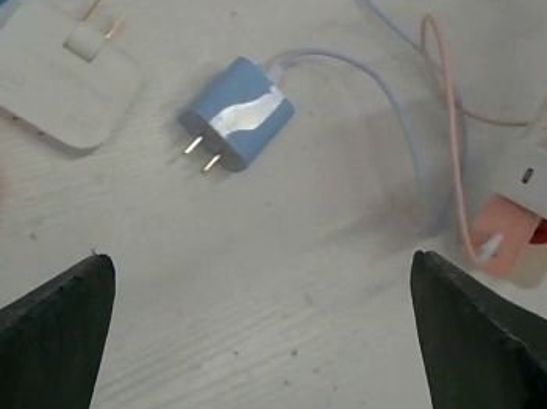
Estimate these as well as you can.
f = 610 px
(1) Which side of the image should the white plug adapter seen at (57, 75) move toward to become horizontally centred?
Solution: right
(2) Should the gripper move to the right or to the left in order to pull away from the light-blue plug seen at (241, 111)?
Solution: right
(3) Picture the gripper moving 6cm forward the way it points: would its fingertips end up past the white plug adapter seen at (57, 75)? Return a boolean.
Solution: false
